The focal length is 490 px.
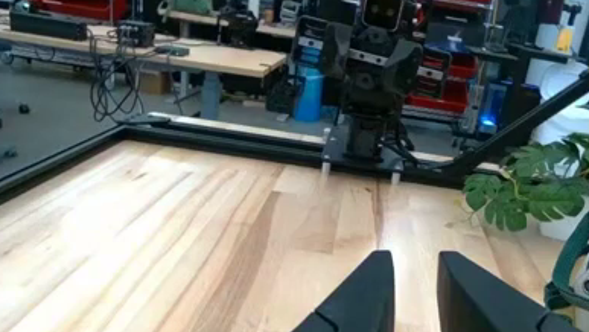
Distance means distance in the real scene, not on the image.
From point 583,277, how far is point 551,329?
8.84 inches

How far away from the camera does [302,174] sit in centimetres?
73.1

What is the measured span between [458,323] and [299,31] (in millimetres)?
547

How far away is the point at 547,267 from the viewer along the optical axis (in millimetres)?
515

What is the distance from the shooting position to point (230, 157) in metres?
0.77

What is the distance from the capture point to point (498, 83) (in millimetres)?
4322

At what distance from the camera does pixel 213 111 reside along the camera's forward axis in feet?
8.59

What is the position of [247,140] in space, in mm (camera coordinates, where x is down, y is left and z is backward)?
(-40, 73, -834)

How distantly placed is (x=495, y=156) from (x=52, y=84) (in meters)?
4.52

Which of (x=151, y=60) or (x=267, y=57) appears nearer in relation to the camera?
(x=151, y=60)

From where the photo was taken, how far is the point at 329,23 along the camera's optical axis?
583mm

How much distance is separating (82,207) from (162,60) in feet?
5.51

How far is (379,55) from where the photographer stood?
0.58 metres

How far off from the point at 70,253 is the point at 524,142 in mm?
618

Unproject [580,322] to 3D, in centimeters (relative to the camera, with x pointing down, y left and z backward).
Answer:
(8.0, -14.7, -23.0)

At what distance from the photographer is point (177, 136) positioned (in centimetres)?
80.0

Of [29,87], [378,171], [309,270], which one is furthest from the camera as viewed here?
[29,87]

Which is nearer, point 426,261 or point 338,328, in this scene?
point 338,328

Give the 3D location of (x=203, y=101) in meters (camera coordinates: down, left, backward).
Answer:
(-0.322, 0.445, -2.601)

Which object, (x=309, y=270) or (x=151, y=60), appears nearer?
(x=309, y=270)

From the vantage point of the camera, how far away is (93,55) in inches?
84.25

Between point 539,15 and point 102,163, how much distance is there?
4.55 m

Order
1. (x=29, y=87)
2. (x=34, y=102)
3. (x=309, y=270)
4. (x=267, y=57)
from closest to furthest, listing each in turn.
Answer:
(x=309, y=270)
(x=267, y=57)
(x=34, y=102)
(x=29, y=87)
